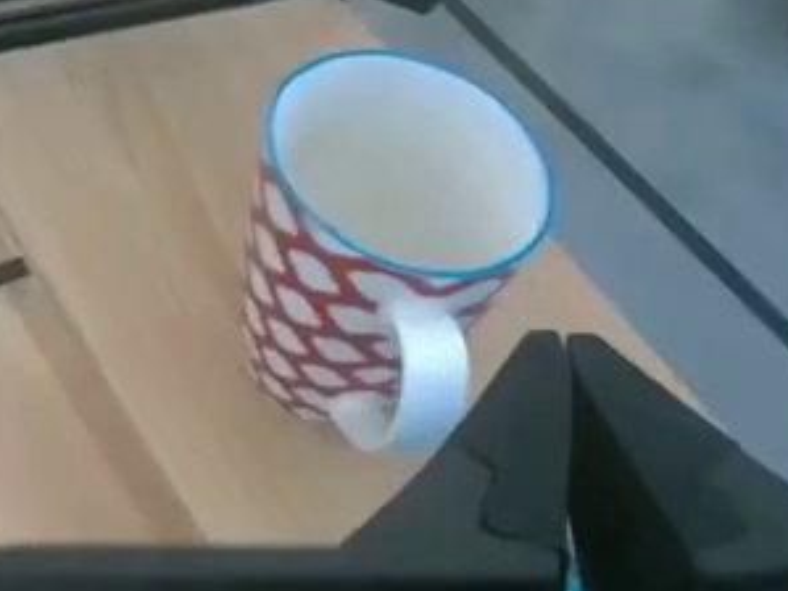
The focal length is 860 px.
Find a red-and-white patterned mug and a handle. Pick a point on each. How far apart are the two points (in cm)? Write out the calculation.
Red-and-white patterned mug: at (401, 193), depth: about 25.5 cm
Handle: at (409, 428), depth: about 21.7 cm
Gap across the image: about 6.1 cm
Depth gap = 25.5 - 21.7 = 3.8 cm
Total distance = sqrt(gap across the image^2 + depth gap^2) = sqrt(6.1^2 + 3.8^2) = 7.2 cm
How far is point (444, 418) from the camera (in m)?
0.216
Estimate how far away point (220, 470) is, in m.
0.276
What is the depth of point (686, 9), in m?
2.586
